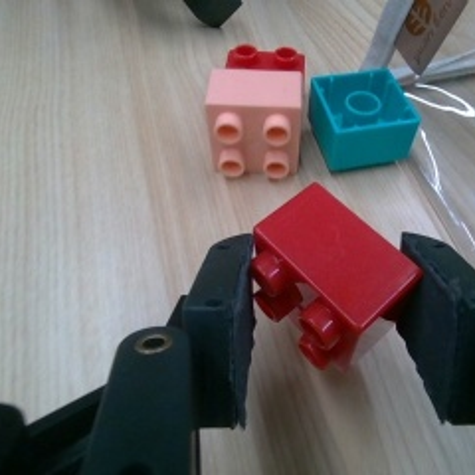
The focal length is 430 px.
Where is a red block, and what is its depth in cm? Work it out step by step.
Pixel: (331, 270)
Endpoints: (271, 214), (373, 325)
Span in the image = √((373 - 271)² + (325 - 214)²) = 151 px
True span ≈ 2.7 cm
Depth = focal length · true span / span in the image = 430 · 2.7 / 151 = 7.7 cm
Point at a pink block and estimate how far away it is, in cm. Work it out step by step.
Pixel: (254, 119)
Endpoints: (254, 70), (254, 171)
Span in the image = 171 - 70 = 101 px
True span ≈ 3.5 cm
Depth = focal length · true span / span in the image = 430 · 3.5 / 101 = 14.9 cm
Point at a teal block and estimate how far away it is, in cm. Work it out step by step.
Pixel: (365, 117)
Endpoints: (357, 71), (372, 165)
Span in the image = √((372 - 357)² + (165 - 71)²) = 95 px
True span ≈ 3.7 cm
Depth = focal length · true span / span in the image = 430 · 3.7 / 95 = 16.7 cm
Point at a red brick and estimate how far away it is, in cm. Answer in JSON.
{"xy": [264, 56], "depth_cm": 17.4}
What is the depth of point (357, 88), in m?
0.17
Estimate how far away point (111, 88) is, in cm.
18.8
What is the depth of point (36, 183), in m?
0.16
